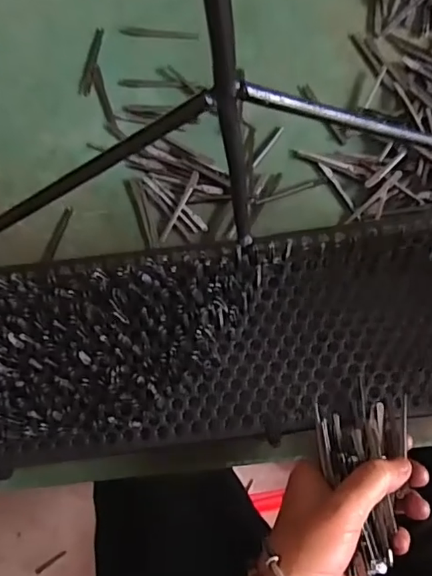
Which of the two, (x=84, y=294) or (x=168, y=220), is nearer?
(x=84, y=294)

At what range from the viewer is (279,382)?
0.36 m

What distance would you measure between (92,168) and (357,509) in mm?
231

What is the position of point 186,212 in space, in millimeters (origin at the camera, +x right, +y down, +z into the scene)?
(-22, -60, 474)

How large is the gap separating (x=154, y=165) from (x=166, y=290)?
0.16 metres

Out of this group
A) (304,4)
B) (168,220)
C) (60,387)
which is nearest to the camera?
(60,387)

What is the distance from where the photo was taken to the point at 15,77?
0.54 metres

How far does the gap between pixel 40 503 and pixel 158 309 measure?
0.80 meters

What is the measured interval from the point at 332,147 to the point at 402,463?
11.35 inches

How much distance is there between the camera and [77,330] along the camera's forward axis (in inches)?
14.54

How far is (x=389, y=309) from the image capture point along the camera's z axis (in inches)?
14.48

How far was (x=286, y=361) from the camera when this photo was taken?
14.25 inches

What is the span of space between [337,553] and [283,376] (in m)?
0.12

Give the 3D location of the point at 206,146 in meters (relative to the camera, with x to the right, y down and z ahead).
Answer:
(-0.005, -0.117, 0.489)

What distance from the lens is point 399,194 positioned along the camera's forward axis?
45.3 cm

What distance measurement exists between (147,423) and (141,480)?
0.516 ft

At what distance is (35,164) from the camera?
499mm

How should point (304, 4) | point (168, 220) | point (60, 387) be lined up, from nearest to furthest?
1. point (60, 387)
2. point (168, 220)
3. point (304, 4)

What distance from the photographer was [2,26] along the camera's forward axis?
55.9cm

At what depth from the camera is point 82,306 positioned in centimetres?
37.3

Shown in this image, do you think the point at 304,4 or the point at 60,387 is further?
the point at 304,4

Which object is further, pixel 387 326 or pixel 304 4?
pixel 304 4

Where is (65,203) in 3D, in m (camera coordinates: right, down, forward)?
(-0.127, -0.067, 0.493)
